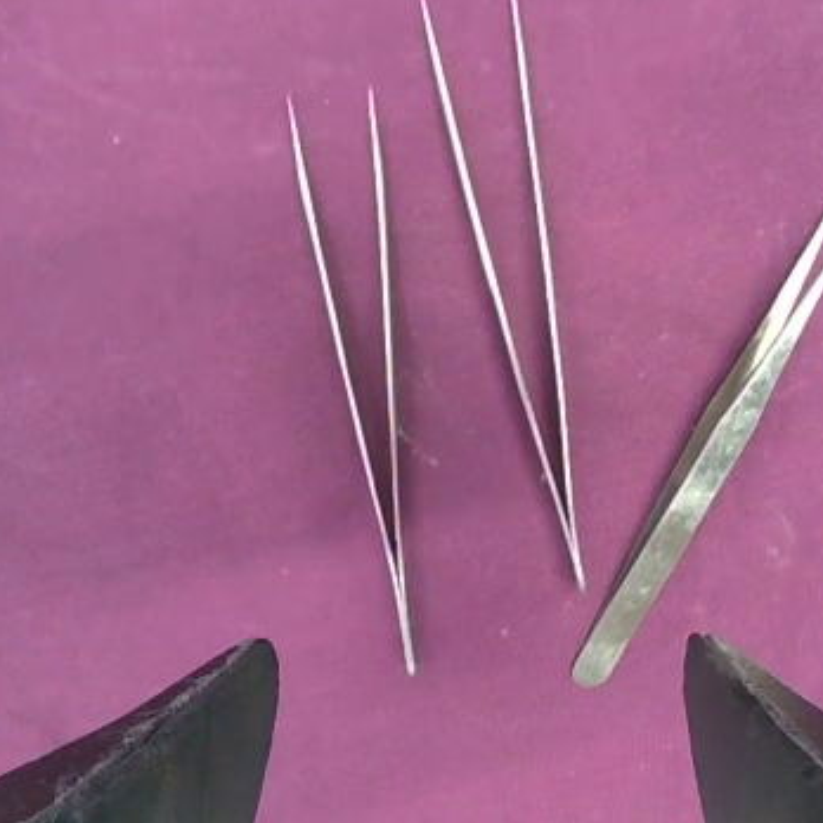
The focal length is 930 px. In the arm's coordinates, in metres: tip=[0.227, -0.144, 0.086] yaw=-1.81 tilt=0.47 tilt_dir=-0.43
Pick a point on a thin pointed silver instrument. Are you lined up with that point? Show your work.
Thin pointed silver instrument: at (736, 410)
Where the gripper would land: (464, 484)
Error right in the image ≈ 0.061 m
Error up in the image ≈ 0.018 m
Image right, in the arm's axes = (cos(yaw), sin(yaw)) = (cos(-1.81), sin(-1.81)) = (-0.237, -0.972)
Image up, in the arm's axes = (-sin(yaw), cos(yaw)) = (0.972, -0.237)
Move = error right × image right + error up × image up = 0.061 × (-0.237, -0.972) + 0.018 × (0.972, -0.237) = (0.003, -0.064) m
Goal = tip + move = (0.227, -0.144) + (0.003, -0.064) = (0.230, -0.208) m
Length of the move = √(0.003² + (-0.064)²) = 0.064 m
Lined up (within 0.02 m)? 0.064 ≥ 0.02, so no
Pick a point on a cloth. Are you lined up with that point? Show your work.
Cloth: at (57, 438)
Where the gripper would land: (464, 484)
Error right in the image ≈ -0.089 m
Error up in the image ≈ 0.013 m
Image right, in the arm's axes = (cos(yaw), sin(yaw)) = (cos(-1.81), sin(-1.81)) = (-0.237, -0.972)
Image up, in the arm's axes = (-sin(yaw), cos(yaw)) = (0.972, -0.237)
Move = error right × image right + error up × image up = -0.089 × (-0.237, -0.972) + 0.013 × (0.972, -0.237) = (0.034, 0.083) m
Goal = tip + move = (0.227, -0.144) + (0.034, 0.083) = (0.261, -0.061) m
Length of the move = √(0.034² + 0.083²) = 0.090 m
Lined up (within 0.02 m)? 0.090 ≥ 0.02, so no
